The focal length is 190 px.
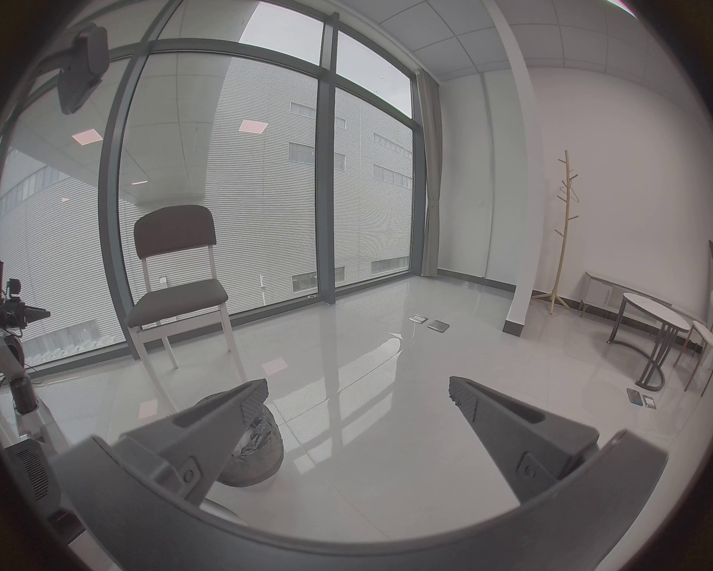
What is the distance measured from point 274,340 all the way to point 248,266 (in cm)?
57.2

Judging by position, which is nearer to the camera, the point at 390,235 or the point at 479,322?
the point at 479,322

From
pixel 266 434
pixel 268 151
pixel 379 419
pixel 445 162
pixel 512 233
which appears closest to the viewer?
pixel 266 434

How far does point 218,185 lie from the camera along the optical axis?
1007 mm

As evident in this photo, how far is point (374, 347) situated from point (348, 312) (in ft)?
1.608

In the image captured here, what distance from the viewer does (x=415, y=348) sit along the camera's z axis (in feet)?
3.451

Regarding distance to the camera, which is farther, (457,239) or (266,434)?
(457,239)

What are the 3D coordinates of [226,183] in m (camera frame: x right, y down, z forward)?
(-0.856, -0.679, 1.035)

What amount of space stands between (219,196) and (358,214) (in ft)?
3.990

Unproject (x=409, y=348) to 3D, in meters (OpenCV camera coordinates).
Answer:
(0.309, 0.355, 1.051)

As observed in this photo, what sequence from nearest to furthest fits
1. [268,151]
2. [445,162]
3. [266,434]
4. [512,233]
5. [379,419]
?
[266,434] → [379,419] → [268,151] → [512,233] → [445,162]

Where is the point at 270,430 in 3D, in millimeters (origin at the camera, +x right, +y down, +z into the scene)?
(-198, 336, 362)

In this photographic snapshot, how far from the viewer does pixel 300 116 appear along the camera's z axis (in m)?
1.216

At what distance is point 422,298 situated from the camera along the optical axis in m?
1.802

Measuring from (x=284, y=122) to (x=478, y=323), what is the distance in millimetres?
2139

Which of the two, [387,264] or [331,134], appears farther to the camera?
[387,264]

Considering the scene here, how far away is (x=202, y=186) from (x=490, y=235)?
2880 mm

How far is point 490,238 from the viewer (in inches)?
81.34

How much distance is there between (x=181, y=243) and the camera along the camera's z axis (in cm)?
67.9

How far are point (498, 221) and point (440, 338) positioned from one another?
1.819 m

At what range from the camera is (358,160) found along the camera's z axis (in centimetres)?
165.7

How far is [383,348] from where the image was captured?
1.049m

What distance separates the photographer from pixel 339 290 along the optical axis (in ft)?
5.932
